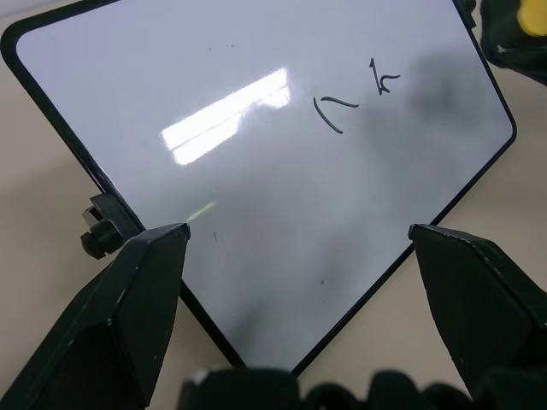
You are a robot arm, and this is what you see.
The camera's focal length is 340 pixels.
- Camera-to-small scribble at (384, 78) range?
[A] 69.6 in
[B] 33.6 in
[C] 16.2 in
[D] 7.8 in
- [D] 7.8 in
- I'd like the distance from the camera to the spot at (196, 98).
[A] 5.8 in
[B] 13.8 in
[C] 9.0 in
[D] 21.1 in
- [A] 5.8 in
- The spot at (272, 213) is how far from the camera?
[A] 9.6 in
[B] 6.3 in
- [B] 6.3 in
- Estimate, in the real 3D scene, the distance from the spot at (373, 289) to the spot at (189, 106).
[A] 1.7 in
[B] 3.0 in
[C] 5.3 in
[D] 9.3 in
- [C] 5.3 in
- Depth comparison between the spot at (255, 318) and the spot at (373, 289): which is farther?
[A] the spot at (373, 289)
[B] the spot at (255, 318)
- [A] the spot at (373, 289)
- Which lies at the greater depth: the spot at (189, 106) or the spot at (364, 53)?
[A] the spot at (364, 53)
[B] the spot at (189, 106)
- [A] the spot at (364, 53)
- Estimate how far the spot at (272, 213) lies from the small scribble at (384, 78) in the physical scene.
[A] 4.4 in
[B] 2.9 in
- [A] 4.4 in
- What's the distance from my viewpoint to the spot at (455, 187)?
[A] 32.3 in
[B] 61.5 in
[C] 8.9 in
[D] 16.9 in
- [C] 8.9 in
